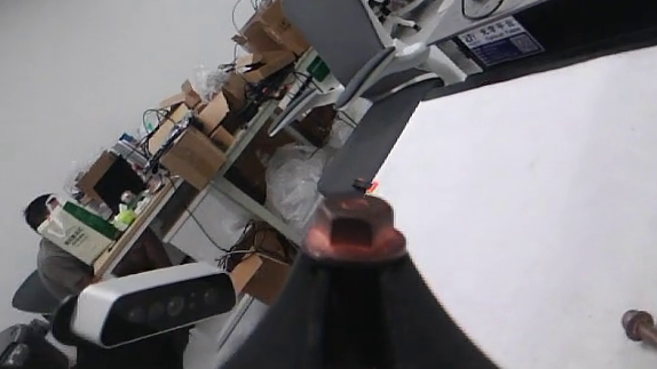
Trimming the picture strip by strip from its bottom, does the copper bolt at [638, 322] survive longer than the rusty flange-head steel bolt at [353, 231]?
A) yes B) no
B
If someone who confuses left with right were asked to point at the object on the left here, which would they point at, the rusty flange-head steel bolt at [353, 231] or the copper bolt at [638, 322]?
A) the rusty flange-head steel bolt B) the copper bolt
B
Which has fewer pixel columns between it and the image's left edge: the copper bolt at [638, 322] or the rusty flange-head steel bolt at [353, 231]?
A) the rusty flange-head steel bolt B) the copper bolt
A
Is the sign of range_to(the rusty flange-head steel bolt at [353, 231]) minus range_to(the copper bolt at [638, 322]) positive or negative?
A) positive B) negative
B
